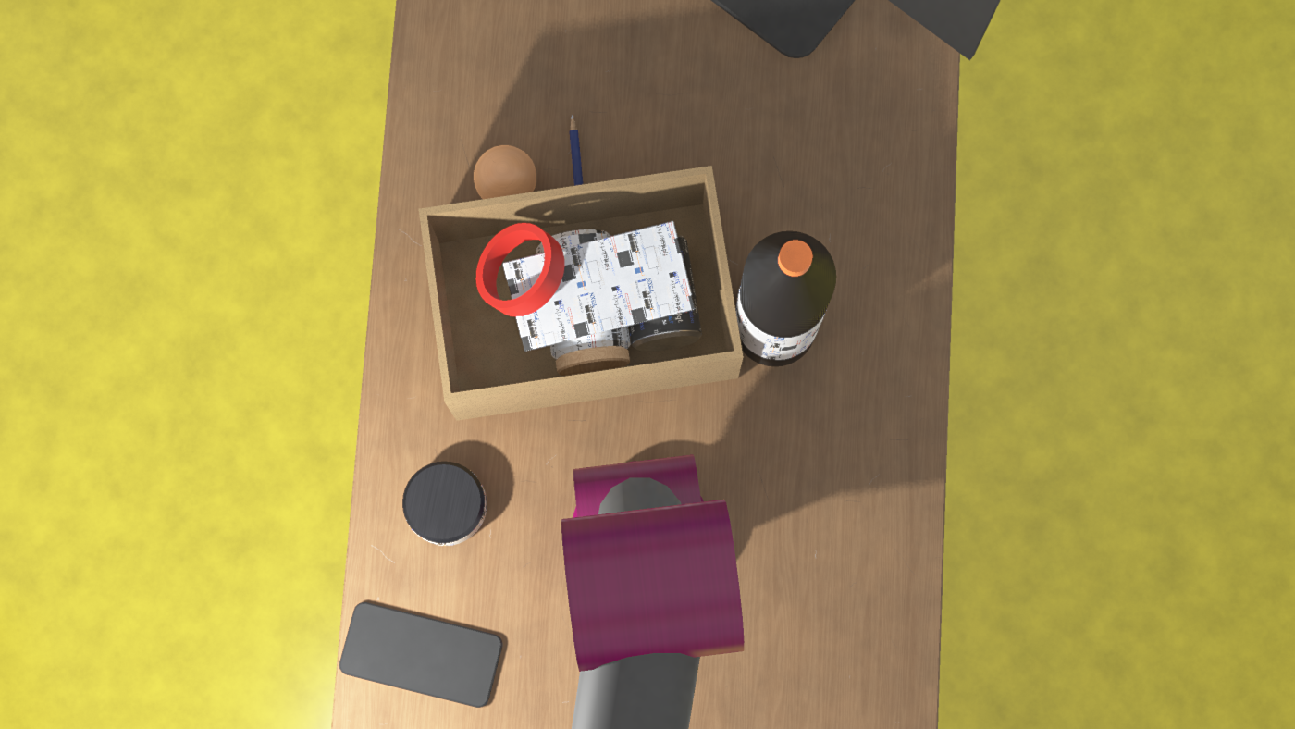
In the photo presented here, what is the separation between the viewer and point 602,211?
6.705 ft

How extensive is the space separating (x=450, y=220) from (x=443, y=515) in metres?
0.303

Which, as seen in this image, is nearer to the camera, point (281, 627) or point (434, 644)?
point (434, 644)

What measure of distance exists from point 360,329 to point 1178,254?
4.148 feet

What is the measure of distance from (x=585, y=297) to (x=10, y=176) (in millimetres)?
1427

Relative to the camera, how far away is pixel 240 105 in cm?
303.3

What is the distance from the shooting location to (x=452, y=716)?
6.502 ft

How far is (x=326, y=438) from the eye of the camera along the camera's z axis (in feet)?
9.630

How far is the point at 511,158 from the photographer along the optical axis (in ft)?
6.642

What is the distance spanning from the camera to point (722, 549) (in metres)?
1.327

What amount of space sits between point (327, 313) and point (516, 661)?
3.644 ft

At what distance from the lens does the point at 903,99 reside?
2.101 meters

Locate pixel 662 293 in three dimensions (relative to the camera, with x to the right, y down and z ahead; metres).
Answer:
(0.015, -0.071, 1.955)

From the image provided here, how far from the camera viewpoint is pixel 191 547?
290.6cm

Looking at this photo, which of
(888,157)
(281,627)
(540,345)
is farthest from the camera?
(281,627)

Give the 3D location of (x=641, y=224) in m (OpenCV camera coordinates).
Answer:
(-0.006, -0.150, 2.074)

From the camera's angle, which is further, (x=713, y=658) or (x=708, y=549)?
(x=713, y=658)
